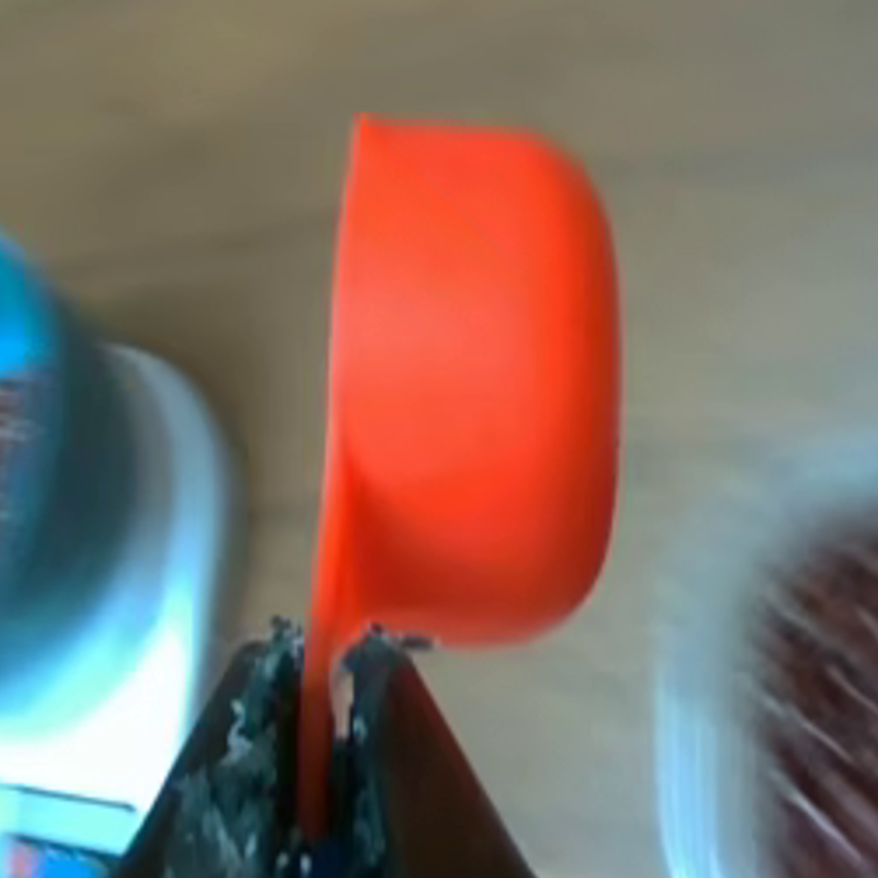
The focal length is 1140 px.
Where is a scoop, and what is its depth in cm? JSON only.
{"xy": [473, 306], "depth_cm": 10.3}
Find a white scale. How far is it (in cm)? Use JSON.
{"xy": [5, 785], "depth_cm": 39.2}
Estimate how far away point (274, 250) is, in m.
0.44
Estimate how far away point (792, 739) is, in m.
0.23
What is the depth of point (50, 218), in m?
0.54
